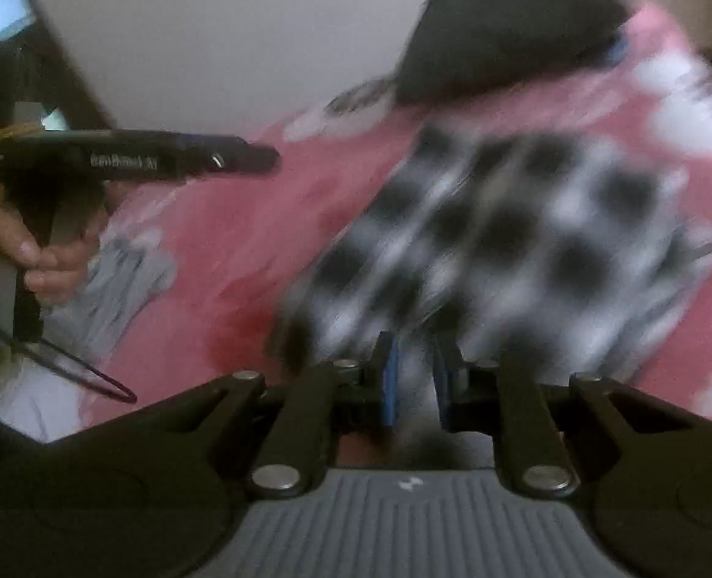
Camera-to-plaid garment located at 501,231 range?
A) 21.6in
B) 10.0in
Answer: B
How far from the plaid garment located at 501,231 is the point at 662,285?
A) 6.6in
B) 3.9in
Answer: B
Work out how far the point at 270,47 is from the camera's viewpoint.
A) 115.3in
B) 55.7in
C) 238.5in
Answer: B
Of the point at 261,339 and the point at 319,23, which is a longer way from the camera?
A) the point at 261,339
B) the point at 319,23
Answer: B
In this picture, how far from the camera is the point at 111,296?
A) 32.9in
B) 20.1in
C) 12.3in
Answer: B
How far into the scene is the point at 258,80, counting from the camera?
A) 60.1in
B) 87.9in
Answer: A
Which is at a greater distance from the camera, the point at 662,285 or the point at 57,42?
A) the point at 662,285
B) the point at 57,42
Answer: B
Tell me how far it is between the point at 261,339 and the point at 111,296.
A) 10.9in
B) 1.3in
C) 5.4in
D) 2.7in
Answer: A
